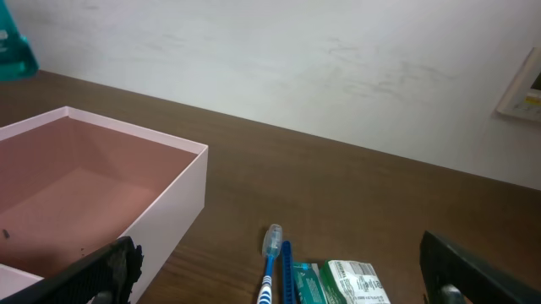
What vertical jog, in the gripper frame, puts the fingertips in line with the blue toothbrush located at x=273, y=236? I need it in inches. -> It's 5.8 inches down in the gripper's frame.
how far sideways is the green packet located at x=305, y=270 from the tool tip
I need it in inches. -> Best guess: 1.5 inches to the right.
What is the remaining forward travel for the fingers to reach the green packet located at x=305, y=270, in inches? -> 5.6 inches from the fingertips.
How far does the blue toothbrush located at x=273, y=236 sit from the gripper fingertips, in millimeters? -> The gap is 226 millimeters.
